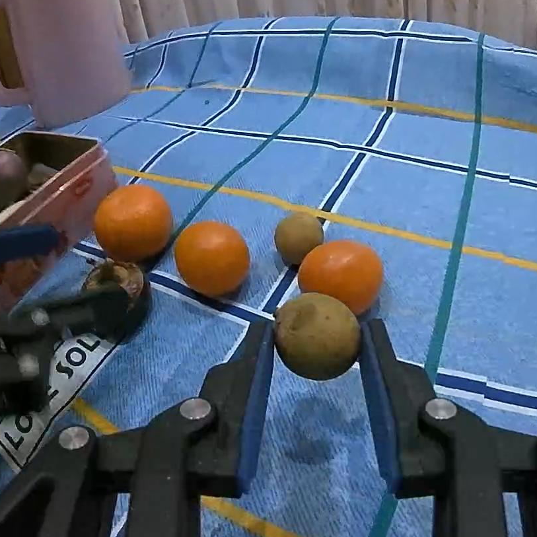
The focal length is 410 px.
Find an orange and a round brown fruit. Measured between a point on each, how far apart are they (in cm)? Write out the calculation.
Orange: at (346, 271), depth ~ 16.5 cm
Round brown fruit: at (316, 330), depth ~ 11.0 cm
Difference in the image plane ~ 1.6 cm
Depth difference = 16.5 - 11.0 = 5.5 cm
Straight-line distance = sqrt(difference in the image plane**2 + depth difference**2) = sqrt(1.6**2 + 5.5**2) = 5.7 cm
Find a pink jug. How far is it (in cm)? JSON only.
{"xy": [56, 2], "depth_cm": 33.9}
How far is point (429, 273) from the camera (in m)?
0.193
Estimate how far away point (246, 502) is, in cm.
11.6
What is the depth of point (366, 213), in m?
0.233
